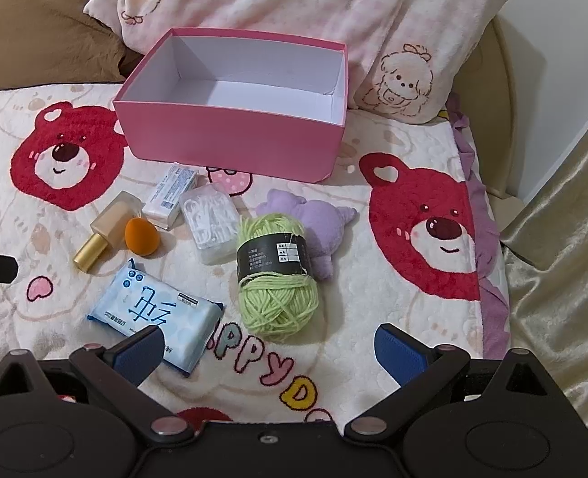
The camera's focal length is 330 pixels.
### Can you measure the point at x=104, y=69 to the point at x=532, y=337 (centimetres)? Answer in JSON.
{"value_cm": 96.0}

### How far off is the point at x=104, y=69 from whoever took this picture (centimetres)? Answer in JSON.
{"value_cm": 47.3}

### I want to know how far the point at x=109, y=78 is from the camera. (Unit: centimetres) Answer in JSON.
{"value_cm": 48.6}

### Please report the distance between the lens and the point at x=206, y=384. (Unit: centimetres) Answer in JSON.
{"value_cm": 30.0}

